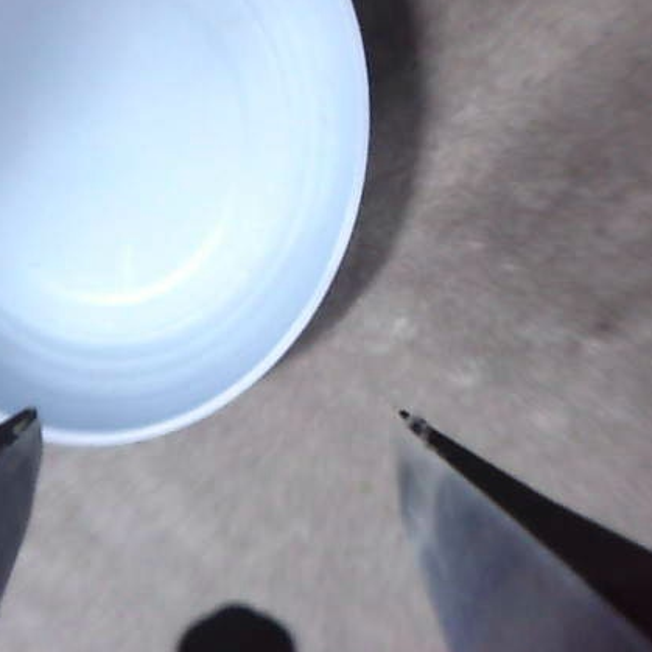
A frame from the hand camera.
- the blue plate located at (106, 171) depth (mm): 247
- the blue plate located at (106, 171) left/right of gripper: left
